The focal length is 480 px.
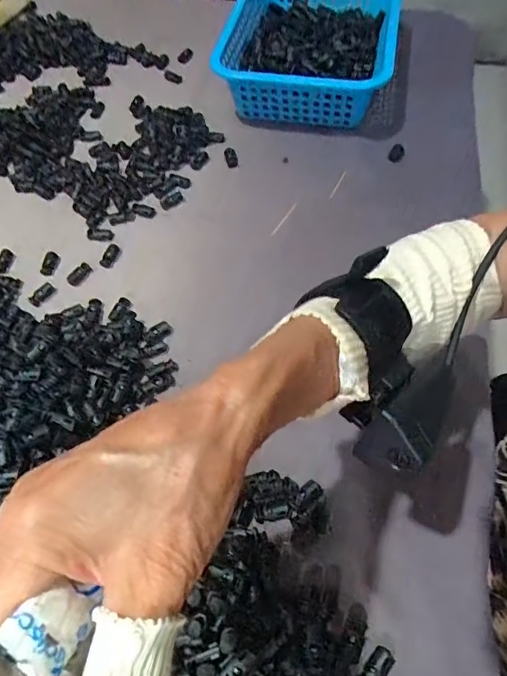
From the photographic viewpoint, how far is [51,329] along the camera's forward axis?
0.46 m

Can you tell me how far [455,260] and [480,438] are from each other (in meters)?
0.19

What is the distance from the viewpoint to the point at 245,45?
64.7 centimetres

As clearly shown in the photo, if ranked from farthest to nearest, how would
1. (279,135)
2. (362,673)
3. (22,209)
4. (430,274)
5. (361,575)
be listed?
(279,135), (22,209), (361,575), (362,673), (430,274)

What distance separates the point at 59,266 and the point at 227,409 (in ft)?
1.38

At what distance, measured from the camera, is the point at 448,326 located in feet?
0.90

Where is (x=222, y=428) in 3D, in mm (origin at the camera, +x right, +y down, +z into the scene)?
(-11, 31, 166)

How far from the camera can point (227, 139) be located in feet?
2.08

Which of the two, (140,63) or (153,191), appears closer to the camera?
(153,191)

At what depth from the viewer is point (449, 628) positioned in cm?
33.3

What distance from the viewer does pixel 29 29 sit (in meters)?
0.78

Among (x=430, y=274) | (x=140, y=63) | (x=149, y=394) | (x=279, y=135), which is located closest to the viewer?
(x=430, y=274)

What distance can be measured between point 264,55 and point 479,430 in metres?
0.53

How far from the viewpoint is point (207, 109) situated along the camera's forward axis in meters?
0.62

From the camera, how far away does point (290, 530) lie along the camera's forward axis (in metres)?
0.37

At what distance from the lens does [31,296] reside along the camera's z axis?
0.50m

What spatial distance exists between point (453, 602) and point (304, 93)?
0.55m

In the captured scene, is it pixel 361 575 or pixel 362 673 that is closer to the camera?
pixel 362 673

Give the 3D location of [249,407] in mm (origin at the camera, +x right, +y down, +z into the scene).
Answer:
(-2, 25, 176)

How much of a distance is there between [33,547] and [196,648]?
23.2 cm

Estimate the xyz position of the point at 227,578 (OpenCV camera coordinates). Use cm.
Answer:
(-1.8, 17.1, 34.5)

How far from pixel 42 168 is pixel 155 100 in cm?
19.1

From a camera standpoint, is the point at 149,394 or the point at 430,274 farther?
the point at 149,394
